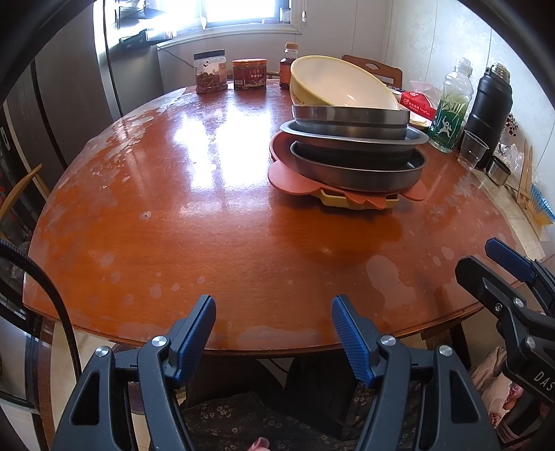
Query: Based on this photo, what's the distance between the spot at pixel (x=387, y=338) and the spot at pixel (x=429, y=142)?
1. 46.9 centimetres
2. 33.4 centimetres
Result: 1
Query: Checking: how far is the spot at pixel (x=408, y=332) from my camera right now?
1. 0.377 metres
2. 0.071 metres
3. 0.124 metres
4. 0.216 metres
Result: 3
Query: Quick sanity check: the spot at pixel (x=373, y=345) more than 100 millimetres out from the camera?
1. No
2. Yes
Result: 1
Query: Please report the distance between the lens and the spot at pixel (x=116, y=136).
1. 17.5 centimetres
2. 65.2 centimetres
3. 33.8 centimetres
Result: 3
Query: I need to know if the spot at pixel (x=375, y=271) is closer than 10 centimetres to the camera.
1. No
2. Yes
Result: 1
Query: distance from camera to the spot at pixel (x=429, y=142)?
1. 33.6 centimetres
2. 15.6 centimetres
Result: 1
